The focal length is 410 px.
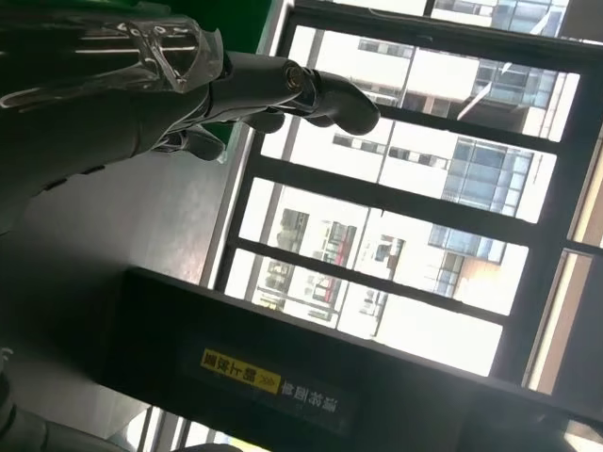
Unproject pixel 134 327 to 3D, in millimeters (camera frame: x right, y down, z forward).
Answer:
(-205, 124, 485)

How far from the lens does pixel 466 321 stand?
2811mm

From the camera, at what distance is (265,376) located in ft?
1.517

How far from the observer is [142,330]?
483 mm

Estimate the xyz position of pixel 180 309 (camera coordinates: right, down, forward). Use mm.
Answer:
(-145, 100, 478)

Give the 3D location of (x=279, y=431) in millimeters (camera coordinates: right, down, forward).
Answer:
(-26, 234, 459)

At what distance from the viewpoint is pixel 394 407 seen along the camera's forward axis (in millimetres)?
443

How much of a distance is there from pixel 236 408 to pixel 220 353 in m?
0.065

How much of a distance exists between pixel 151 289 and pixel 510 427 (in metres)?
0.423

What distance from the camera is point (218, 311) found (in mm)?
471

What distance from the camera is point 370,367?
446 millimetres

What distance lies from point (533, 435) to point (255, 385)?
29.4 cm

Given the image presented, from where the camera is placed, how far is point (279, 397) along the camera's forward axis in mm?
460

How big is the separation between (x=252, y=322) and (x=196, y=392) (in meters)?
0.110

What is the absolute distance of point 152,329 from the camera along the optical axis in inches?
18.96

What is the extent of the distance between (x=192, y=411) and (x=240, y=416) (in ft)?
0.194

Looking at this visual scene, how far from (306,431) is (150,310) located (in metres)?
0.231

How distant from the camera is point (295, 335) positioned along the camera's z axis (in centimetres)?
45.8
